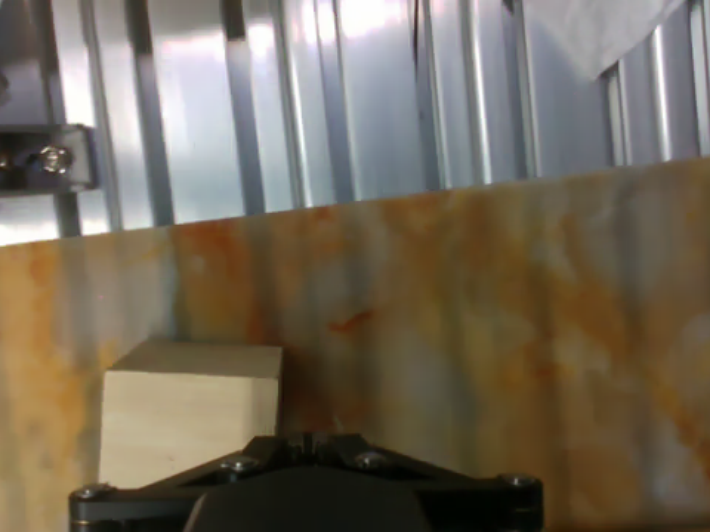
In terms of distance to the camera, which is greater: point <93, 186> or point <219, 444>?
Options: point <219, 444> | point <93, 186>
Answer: point <93, 186>
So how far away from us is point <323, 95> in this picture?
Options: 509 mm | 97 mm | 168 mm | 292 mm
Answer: 292 mm
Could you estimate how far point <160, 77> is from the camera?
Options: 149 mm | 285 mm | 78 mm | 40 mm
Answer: 285 mm
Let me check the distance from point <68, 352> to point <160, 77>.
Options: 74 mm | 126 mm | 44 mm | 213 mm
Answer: 126 mm
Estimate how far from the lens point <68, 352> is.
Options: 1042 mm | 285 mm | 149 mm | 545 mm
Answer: 285 mm
